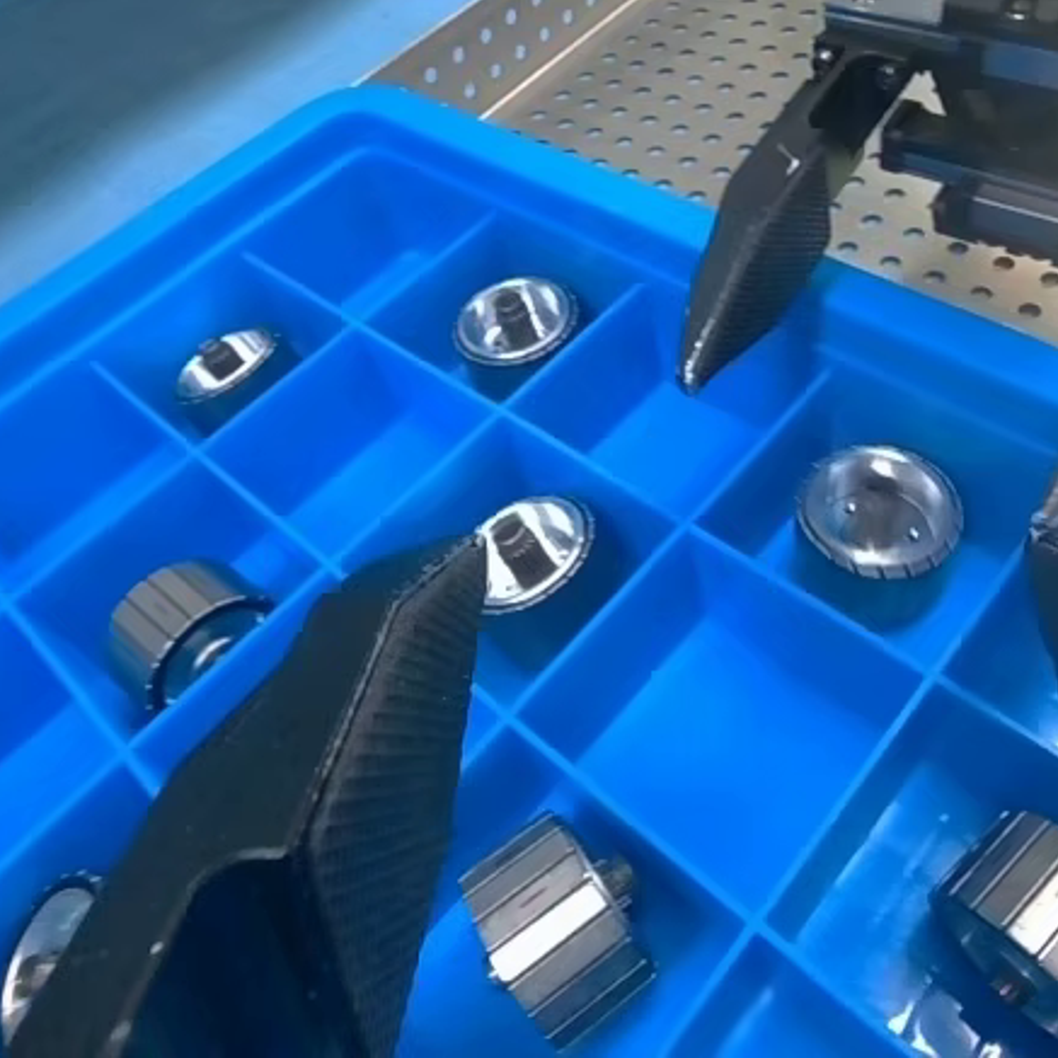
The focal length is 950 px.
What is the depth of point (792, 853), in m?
0.18
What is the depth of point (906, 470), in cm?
20.4
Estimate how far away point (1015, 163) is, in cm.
18.5
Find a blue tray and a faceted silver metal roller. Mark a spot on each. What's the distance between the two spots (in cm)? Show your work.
Blue tray: pixel (788, 754), depth ≈ 19.3 cm
Faceted silver metal roller: pixel (880, 512), depth ≈ 20.1 cm
Offset across the image ≈ 5.4 cm
Depth offset = 20.1 − 19.3 = 0.8 cm
Straight-line distance = √(offset across the image² + depth offset²) = √(5.4² + 0.8²) = 5.5 cm
